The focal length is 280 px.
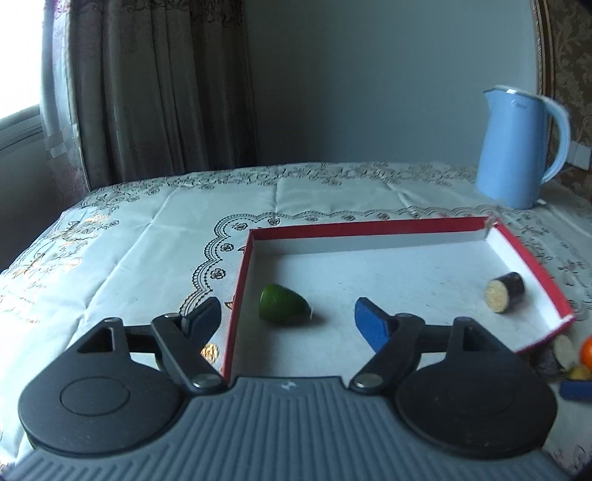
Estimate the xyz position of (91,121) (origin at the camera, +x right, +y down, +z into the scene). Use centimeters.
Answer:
(-51.8, -29.8, 54.6)

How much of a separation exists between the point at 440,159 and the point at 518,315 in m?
1.01

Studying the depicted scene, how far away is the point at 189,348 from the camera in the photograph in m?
0.08

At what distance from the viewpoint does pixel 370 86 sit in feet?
3.23

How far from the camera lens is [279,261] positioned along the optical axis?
0.992 feet

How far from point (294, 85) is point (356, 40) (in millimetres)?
346

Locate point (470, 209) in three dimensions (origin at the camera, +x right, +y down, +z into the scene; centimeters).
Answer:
(31.2, -4.2, 39.6)

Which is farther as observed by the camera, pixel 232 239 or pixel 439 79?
pixel 439 79

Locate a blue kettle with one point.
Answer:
(518, 146)

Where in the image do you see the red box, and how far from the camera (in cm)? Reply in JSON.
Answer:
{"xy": [370, 228], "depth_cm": 30.4}

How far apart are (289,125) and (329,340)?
3.752 ft

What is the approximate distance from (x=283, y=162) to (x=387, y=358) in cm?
128.9

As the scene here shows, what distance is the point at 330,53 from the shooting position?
0.97m

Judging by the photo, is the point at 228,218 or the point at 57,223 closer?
the point at 228,218

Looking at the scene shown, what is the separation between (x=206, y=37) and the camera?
0.89 m

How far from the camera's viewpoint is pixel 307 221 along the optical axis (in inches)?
15.21

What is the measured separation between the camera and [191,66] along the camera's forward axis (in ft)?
2.59

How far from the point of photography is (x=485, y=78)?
2.454 feet

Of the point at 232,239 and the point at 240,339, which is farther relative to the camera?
the point at 232,239
